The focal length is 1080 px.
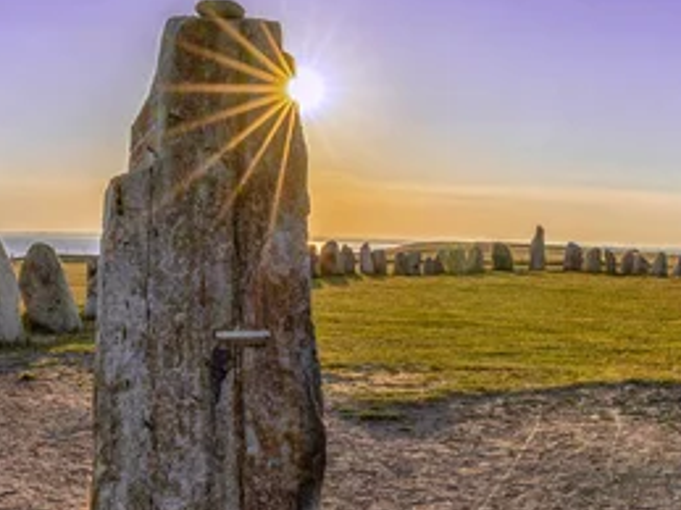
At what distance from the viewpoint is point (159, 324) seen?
636cm

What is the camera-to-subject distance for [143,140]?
6738mm

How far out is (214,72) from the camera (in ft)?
21.2

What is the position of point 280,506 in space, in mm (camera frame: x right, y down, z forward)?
(-357, 1489, 6359)

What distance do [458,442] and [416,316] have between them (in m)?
13.0

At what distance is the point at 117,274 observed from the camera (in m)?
6.44

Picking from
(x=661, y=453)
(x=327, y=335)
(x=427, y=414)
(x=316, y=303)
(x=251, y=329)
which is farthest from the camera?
(x=316, y=303)

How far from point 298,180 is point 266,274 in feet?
2.06

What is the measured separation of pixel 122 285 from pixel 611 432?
762 centimetres

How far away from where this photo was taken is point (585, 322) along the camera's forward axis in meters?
24.7

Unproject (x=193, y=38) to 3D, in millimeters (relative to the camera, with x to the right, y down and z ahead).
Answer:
(-875, -1292, 6498)

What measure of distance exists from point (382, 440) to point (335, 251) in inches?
1077

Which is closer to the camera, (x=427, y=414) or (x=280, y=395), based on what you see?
(x=280, y=395)

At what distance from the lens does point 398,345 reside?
65.0 ft

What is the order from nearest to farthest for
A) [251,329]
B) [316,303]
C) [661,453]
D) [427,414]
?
1. [251,329]
2. [661,453]
3. [427,414]
4. [316,303]

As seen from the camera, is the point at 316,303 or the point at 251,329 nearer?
the point at 251,329

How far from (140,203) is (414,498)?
4.93 metres

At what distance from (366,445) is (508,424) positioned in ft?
6.35

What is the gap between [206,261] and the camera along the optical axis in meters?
6.33

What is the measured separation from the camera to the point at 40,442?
12107 millimetres

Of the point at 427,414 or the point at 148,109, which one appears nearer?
the point at 148,109

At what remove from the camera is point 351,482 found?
35.0 feet

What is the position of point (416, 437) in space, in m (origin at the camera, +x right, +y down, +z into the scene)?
(0.89, 2.13, 12.45)
